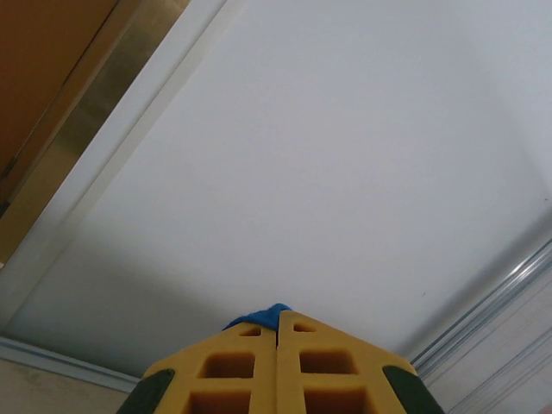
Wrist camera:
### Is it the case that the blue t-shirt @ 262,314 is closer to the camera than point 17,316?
yes

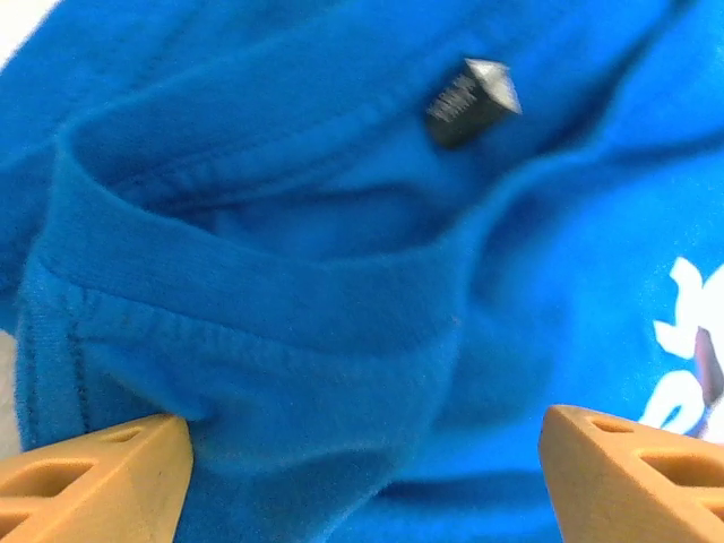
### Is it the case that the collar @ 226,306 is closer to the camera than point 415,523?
yes

